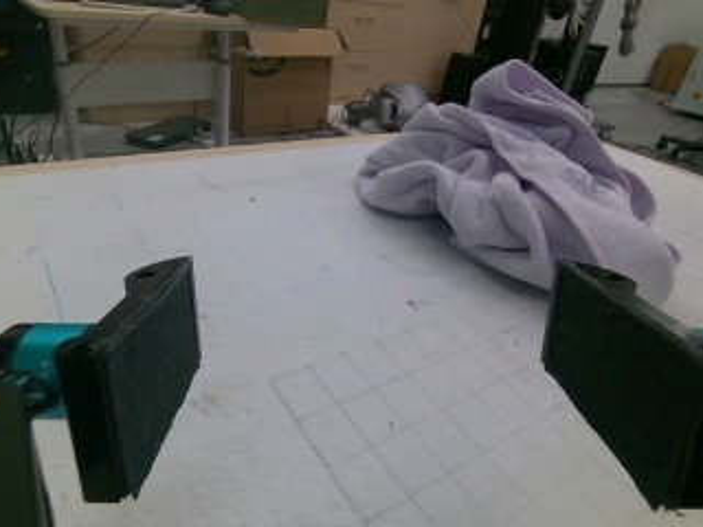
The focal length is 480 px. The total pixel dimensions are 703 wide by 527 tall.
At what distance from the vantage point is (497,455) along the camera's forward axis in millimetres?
192

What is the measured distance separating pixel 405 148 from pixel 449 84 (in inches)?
120.99

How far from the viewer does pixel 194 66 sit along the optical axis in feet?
6.207

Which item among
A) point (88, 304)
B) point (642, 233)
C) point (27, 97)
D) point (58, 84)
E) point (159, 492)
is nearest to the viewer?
point (159, 492)

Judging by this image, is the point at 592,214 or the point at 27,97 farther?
the point at 27,97

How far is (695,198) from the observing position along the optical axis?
0.510 m

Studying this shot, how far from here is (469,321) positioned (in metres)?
0.264

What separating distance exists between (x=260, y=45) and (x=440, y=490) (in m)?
2.367

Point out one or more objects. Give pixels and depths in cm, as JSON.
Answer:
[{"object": "garment", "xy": [528, 185], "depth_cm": 30.6}]

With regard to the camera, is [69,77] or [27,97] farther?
[27,97]

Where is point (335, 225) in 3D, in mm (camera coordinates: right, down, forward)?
(-12, -27, 340)

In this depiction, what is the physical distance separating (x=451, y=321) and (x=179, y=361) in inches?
7.65

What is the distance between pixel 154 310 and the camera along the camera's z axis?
7.8 centimetres

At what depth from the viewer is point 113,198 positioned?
1.070 feet

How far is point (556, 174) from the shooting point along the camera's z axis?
0.302m

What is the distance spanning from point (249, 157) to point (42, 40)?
77.60 inches

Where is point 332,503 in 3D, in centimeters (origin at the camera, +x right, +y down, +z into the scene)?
(-0.7, 8.2, 16.3)

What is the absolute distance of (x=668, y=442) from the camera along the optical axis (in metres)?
0.070
